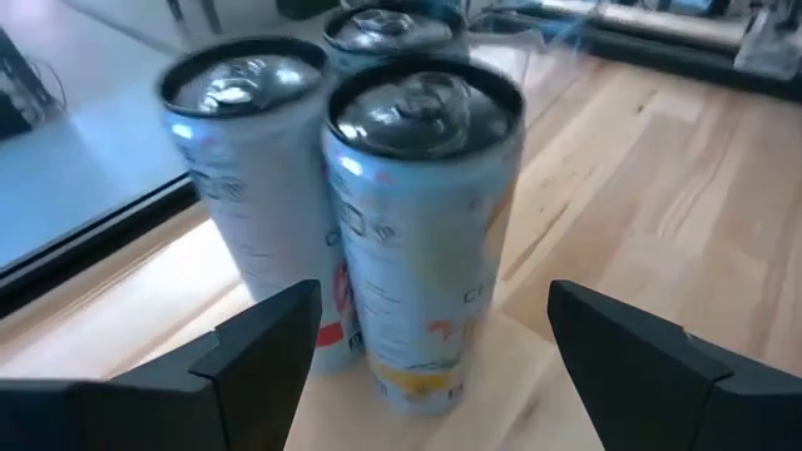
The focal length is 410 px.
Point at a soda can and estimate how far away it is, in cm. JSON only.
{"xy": [385, 30], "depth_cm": 14.6}
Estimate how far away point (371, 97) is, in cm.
11.5
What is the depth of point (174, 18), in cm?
326.6
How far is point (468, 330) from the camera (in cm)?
14.9
